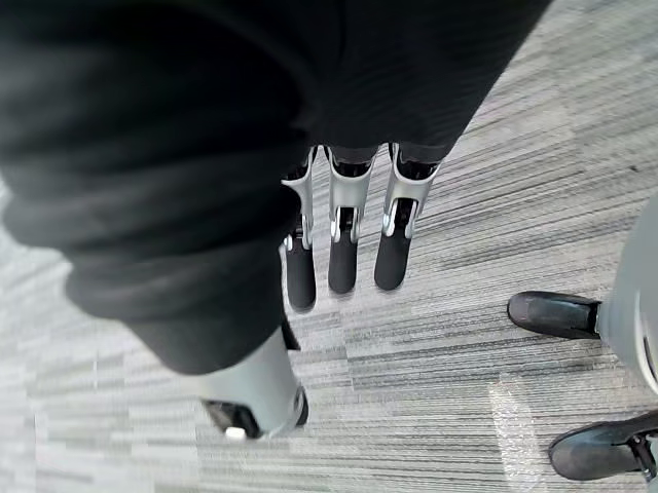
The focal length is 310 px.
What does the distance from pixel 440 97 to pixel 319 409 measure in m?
0.69

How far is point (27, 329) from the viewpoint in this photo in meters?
1.30

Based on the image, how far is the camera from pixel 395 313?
613 millimetres

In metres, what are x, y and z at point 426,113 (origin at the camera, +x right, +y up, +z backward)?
(0.026, 0.036, -0.078)

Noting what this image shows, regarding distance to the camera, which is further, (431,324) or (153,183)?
(431,324)

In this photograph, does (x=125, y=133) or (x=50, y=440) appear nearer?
(x=125, y=133)

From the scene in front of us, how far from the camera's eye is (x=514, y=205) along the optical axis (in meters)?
0.53

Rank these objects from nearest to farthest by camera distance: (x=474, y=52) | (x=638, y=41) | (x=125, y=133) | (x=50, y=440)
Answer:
(x=125, y=133) < (x=474, y=52) < (x=638, y=41) < (x=50, y=440)

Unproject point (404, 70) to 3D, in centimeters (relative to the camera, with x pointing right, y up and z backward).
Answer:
(1.7, 3.8, -6.2)

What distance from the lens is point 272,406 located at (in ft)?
0.25

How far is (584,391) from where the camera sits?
475 millimetres

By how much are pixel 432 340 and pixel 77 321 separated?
4.006 ft

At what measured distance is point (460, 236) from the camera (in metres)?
0.57

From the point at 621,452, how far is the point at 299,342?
0.55 meters

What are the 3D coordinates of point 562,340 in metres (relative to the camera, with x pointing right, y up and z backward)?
(0.383, -0.131, -0.493)

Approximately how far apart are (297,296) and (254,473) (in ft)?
2.48

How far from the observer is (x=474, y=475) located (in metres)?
0.53

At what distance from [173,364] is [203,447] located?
0.91 metres

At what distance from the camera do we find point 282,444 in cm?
69.3

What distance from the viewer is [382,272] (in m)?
0.15

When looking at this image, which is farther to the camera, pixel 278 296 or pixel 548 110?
pixel 548 110

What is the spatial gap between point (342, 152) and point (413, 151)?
0.03 m

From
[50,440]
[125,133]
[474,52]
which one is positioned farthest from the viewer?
[50,440]
